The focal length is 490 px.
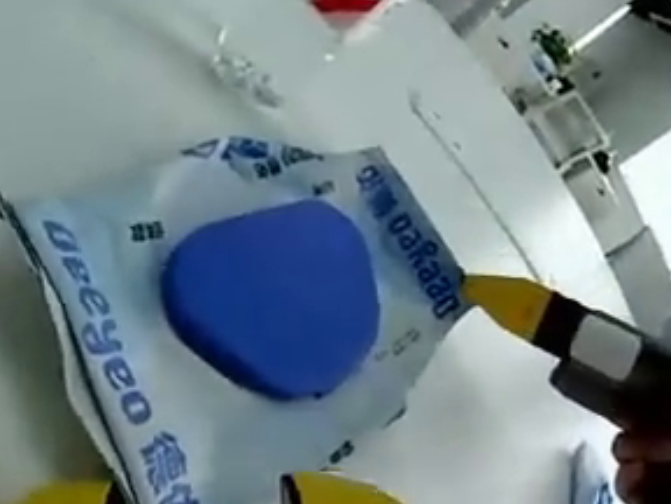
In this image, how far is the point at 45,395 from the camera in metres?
0.11

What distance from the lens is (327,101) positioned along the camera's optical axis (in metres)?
0.31

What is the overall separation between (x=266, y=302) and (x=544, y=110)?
10.897 ft

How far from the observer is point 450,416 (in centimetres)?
24.9

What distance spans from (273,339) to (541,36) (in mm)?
3862

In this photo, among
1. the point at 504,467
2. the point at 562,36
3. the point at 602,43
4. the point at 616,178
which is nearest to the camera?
the point at 504,467

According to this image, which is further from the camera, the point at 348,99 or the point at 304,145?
the point at 348,99

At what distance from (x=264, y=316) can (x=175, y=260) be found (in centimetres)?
3.7

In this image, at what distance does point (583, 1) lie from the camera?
446.0 centimetres

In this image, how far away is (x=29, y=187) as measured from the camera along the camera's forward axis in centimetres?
13.0

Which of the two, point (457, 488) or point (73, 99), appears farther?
point (457, 488)

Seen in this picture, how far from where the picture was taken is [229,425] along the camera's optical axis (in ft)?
0.47

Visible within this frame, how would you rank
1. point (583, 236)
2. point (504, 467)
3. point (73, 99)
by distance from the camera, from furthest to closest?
point (583, 236)
point (504, 467)
point (73, 99)

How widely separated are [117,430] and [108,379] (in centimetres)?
1.3

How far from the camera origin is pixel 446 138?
455mm

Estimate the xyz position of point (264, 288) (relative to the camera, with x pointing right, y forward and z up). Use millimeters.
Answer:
(-25, 173, -13)

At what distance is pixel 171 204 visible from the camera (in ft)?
0.53

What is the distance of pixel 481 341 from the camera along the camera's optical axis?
1.031ft

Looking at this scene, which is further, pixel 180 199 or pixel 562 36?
pixel 562 36

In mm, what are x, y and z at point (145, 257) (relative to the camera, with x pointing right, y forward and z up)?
(-58, 143, -2)

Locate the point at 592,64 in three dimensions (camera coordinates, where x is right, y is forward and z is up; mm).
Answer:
(3086, 4796, 2061)

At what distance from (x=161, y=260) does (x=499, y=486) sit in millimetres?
238

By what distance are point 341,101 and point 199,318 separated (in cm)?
22.0
